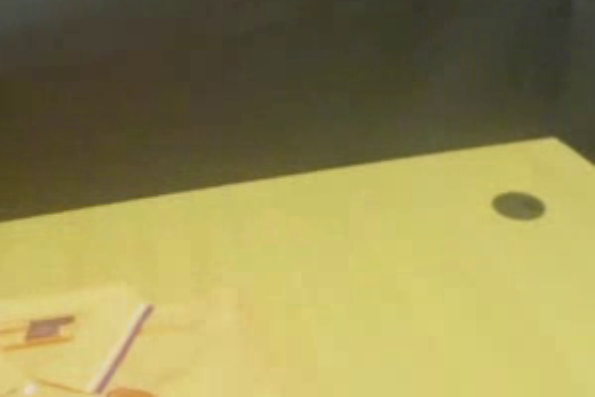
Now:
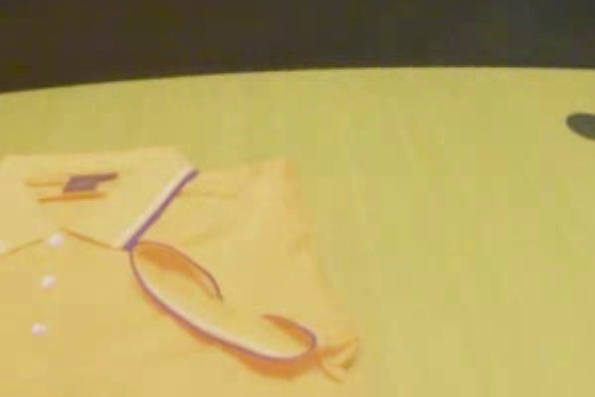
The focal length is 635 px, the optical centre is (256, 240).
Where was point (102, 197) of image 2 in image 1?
[65, 341]
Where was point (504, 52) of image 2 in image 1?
[424, 139]
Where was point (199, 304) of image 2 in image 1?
out of view
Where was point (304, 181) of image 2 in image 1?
[254, 302]
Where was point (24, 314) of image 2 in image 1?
out of view
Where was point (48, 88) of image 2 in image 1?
out of view
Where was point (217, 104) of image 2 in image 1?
[155, 227]
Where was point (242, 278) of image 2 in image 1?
out of view
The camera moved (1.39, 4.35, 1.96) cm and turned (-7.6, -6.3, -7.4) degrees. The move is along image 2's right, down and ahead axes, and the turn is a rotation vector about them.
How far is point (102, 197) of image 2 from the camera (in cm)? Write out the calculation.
In image 1: (65, 341)
Lens distortion: too large to triangulate
Depth ~ 47.1 cm
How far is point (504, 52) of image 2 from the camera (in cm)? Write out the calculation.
In image 1: (424, 139)
Lens distortion: too large to triangulate
Depth ~ 62.6 cm
